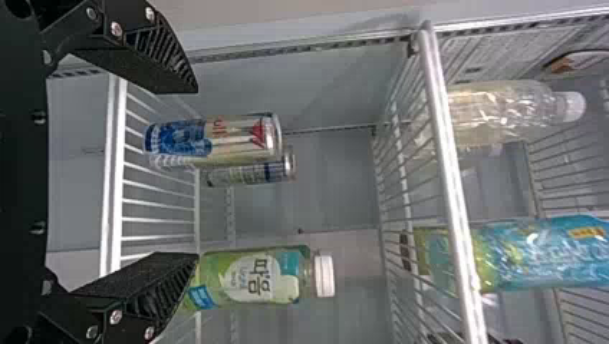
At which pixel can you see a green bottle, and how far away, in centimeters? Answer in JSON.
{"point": [216, 263], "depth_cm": 30.9}
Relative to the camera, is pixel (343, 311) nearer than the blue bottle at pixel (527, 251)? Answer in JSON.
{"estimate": false}
